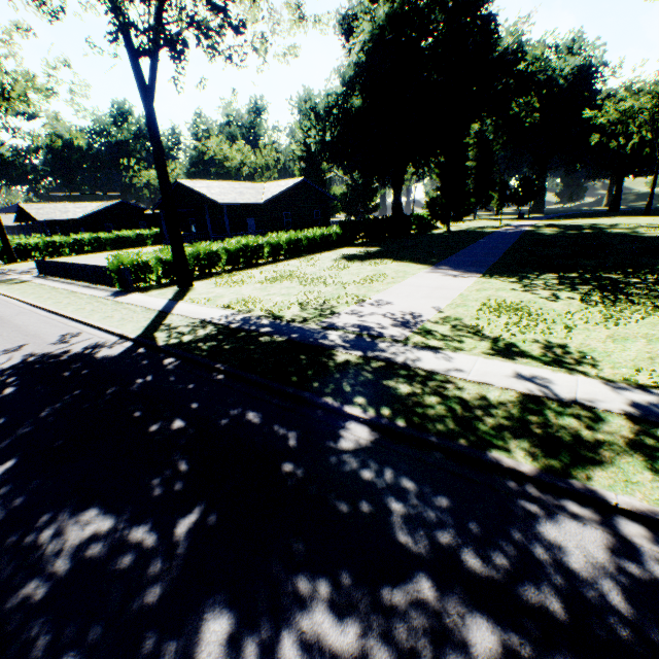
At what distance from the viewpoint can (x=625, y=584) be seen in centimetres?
304

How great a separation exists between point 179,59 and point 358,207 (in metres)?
58.6

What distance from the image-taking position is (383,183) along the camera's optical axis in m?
44.3

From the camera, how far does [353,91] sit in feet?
94.2

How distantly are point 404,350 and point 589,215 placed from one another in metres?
67.3

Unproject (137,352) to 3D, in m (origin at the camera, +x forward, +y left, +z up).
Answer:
(9.19, 5.35, -0.65)

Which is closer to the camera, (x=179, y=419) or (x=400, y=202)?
(x=179, y=419)

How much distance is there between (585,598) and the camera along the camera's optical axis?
2.94m

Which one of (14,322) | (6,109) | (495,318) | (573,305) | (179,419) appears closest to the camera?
(179,419)

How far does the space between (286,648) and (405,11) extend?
3763 centimetres

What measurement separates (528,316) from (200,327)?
33.4ft

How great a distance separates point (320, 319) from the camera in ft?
36.0

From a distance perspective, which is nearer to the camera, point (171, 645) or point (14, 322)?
point (171, 645)

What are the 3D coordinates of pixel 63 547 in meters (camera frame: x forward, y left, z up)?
(3.71, 2.99, -2.45)

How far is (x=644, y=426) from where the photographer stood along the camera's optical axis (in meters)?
4.88

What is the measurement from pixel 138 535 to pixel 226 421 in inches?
86.5

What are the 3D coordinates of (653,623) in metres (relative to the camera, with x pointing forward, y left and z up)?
(2.75, -2.70, -2.45)

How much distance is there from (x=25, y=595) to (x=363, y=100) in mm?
35348

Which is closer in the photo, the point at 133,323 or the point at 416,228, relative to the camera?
the point at 133,323

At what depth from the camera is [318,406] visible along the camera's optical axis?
239 inches

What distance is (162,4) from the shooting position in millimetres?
13836

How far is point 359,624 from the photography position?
2.85 m

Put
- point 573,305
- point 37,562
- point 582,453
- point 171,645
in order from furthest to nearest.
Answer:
point 573,305
point 582,453
point 37,562
point 171,645
